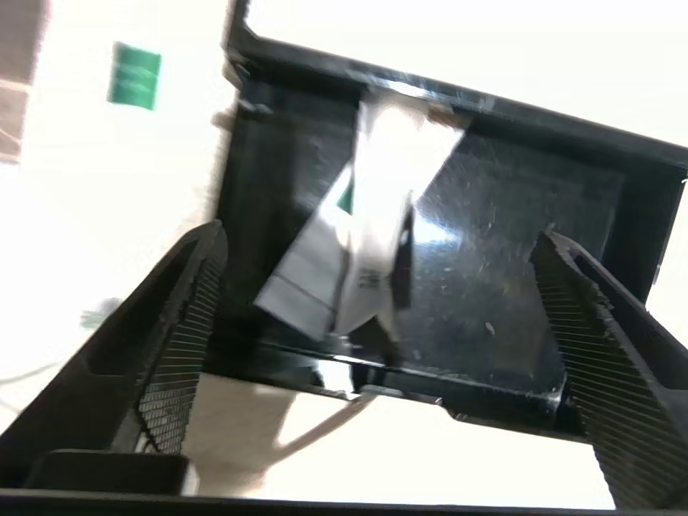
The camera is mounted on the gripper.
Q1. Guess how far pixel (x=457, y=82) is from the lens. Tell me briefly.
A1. 20.1 cm or so.

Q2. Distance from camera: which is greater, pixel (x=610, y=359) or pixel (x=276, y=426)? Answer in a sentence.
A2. I think pixel (x=276, y=426).

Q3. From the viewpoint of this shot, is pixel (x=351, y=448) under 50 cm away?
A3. Yep.

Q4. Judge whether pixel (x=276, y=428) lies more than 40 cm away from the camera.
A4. Nope.

